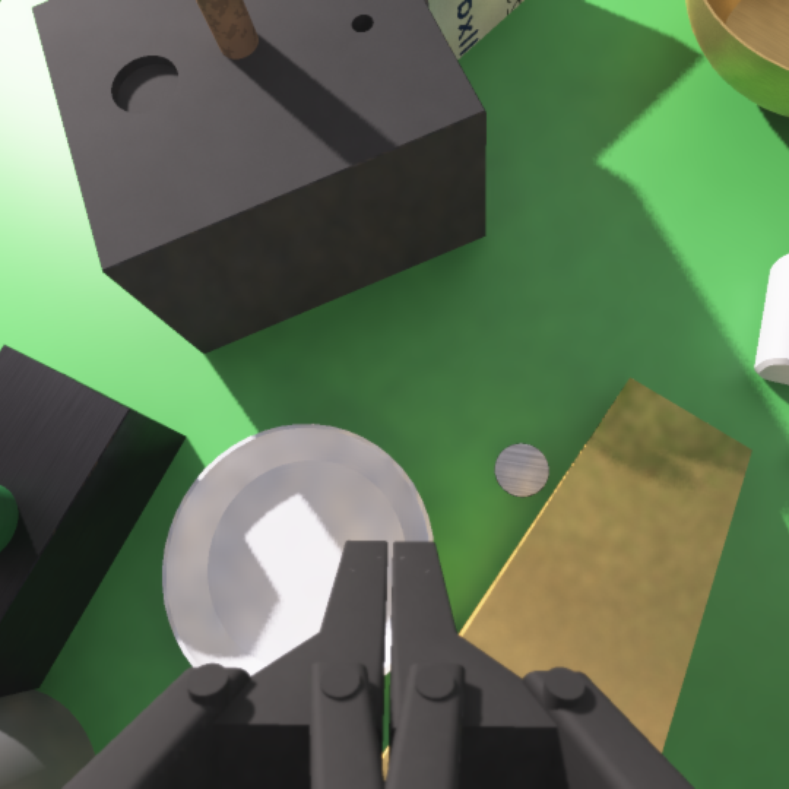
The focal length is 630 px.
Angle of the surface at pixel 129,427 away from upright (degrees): 1
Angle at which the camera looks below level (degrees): 72
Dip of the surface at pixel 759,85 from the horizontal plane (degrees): 73
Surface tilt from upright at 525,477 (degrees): 90
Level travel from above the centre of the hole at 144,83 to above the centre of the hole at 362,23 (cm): 8
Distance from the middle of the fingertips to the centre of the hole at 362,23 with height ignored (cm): 19
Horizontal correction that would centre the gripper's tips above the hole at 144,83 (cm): 20
